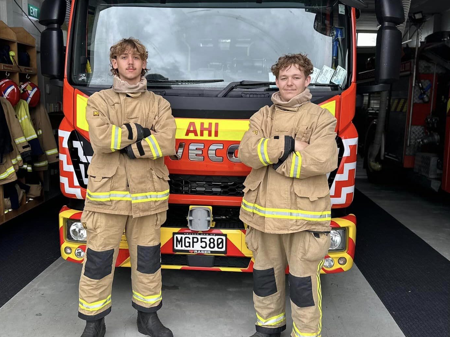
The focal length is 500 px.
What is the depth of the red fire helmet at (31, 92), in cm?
598.0
